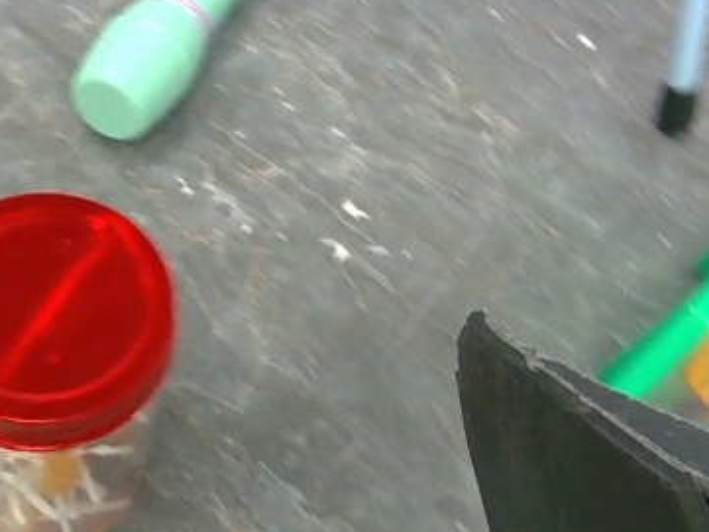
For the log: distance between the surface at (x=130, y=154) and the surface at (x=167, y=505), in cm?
15.7 centimetres
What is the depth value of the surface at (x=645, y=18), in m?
0.532 metres
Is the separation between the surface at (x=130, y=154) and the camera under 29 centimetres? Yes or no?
No
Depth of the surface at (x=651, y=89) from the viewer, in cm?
49.5 centimetres
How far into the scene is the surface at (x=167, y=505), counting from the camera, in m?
0.292 metres
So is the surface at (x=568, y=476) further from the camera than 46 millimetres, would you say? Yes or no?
Yes
